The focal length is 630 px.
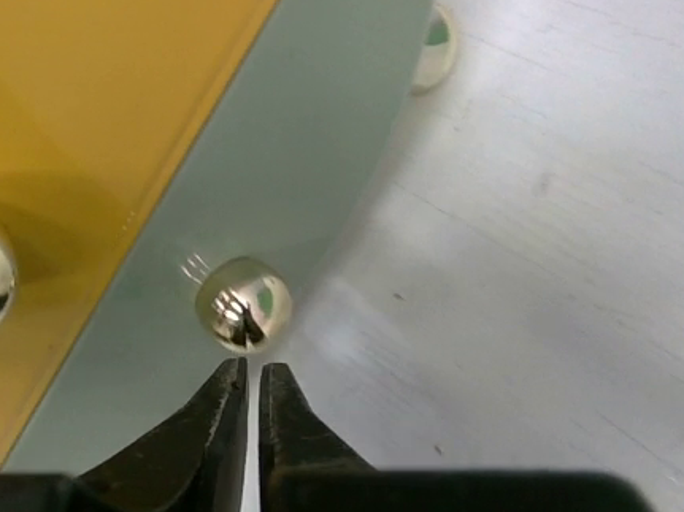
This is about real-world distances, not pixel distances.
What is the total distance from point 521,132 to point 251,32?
0.102m

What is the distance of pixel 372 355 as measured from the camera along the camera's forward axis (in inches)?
7.75

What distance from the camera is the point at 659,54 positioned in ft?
0.568

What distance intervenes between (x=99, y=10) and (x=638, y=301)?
14.3 cm

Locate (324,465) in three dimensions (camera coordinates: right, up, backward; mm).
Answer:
(-2, -28, -82)

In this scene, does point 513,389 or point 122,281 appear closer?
point 122,281

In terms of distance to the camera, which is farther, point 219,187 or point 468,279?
point 468,279

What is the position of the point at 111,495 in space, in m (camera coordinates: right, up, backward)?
(-0.027, -0.028, -0.069)

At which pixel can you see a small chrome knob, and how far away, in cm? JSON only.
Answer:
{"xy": [243, 306], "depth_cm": 14.3}

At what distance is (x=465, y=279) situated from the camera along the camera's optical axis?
18.7 cm

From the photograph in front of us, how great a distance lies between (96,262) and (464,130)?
123 millimetres

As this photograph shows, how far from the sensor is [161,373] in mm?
136

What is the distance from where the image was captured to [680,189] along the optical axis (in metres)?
0.167

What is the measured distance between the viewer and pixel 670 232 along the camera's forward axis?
166 millimetres

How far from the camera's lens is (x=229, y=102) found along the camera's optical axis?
0.369 ft

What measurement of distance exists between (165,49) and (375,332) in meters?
0.120

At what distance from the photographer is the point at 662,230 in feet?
0.548

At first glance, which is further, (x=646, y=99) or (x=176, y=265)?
(x=646, y=99)
